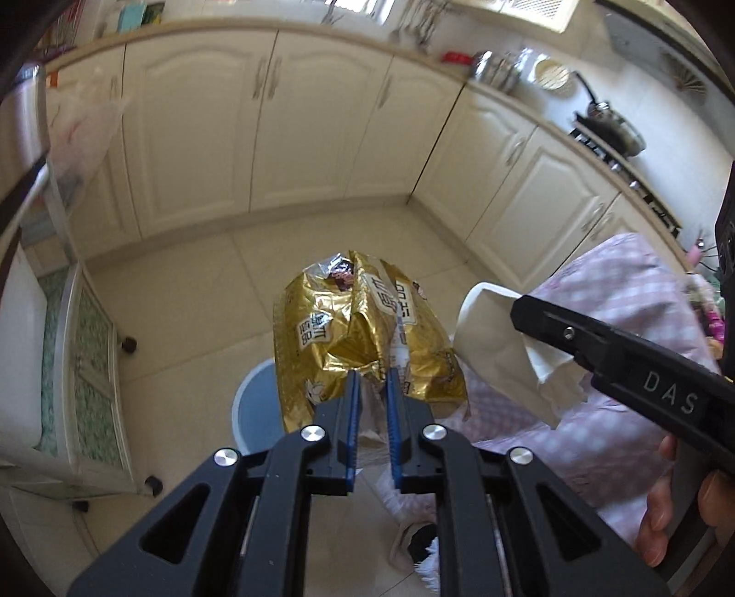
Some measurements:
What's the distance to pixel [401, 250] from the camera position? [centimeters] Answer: Around 121.7 centimeters.
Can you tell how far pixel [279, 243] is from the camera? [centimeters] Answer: I'd say 101.6 centimeters.
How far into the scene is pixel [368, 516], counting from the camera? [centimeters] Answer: Roughly 54.7 centimeters.
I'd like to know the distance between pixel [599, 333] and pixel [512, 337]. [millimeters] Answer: Estimated: 62 millimeters.
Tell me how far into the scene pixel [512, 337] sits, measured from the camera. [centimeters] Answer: It's about 13.8 centimeters away.
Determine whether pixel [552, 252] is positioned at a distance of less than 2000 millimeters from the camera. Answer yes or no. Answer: yes
